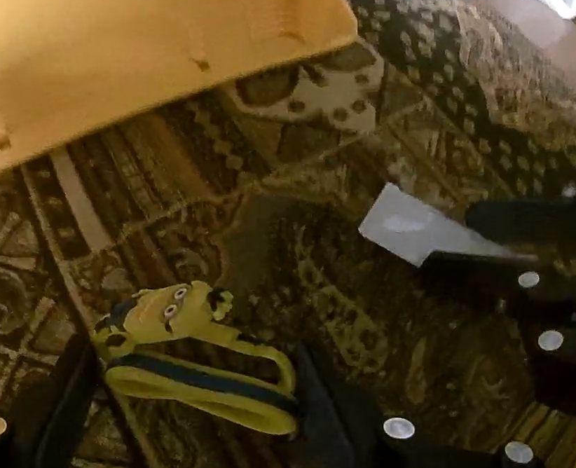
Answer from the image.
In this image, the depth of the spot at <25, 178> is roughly 15.4 centimeters.
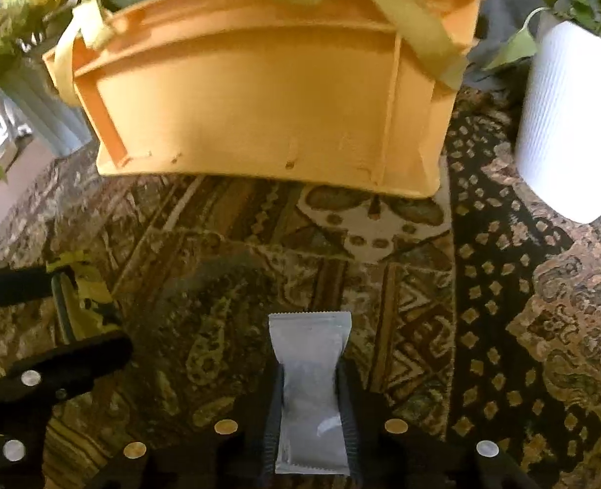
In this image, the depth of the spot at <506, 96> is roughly 27.2 centimeters.
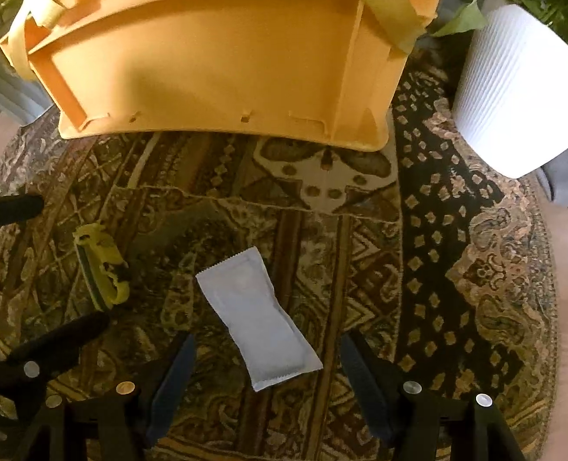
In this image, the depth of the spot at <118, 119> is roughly 17.9 centimeters.
